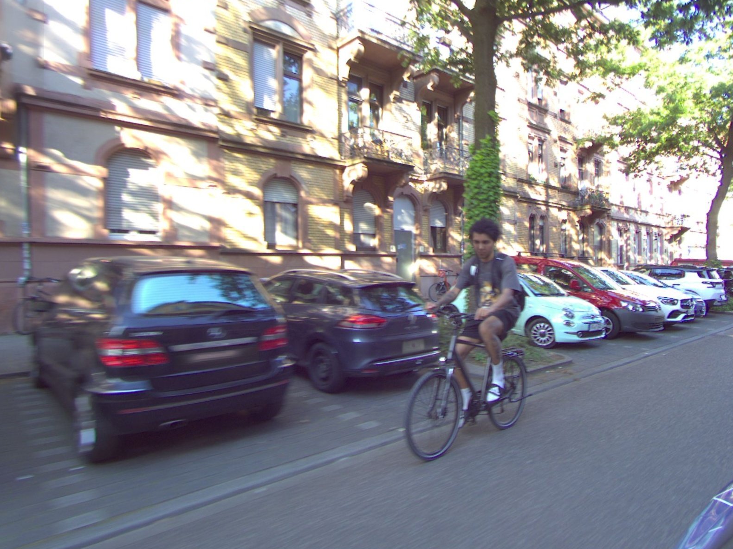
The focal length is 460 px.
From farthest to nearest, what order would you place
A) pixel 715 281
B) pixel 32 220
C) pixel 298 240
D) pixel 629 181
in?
pixel 629 181 → pixel 715 281 → pixel 298 240 → pixel 32 220

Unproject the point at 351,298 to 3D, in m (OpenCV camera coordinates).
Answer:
(-0.18, 0.28, 5.64)

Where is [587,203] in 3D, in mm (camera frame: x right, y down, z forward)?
(11861, -3672, 24899)

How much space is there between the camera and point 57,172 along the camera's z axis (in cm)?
947

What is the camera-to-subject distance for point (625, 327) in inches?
407

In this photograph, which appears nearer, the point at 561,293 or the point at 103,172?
the point at 561,293

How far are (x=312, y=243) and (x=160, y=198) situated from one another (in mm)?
4425

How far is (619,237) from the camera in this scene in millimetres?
28982

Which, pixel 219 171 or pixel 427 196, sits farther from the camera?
pixel 427 196

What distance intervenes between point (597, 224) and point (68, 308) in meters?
28.4

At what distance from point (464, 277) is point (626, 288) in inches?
318

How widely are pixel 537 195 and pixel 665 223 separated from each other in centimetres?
1910

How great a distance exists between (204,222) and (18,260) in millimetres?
3888

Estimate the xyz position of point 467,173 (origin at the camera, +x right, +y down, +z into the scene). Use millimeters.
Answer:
(1680, -1633, 7733)

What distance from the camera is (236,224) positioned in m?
12.1

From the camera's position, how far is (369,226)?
15.7 meters

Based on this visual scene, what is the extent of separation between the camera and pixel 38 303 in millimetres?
5157

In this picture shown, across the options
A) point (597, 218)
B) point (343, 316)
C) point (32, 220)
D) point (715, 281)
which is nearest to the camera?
point (343, 316)

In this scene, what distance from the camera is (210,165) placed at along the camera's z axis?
38.2 ft

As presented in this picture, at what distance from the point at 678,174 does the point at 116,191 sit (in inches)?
1517

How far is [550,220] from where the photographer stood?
23.2 m

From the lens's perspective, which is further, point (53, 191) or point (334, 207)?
point (334, 207)

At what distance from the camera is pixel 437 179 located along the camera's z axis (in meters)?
16.7
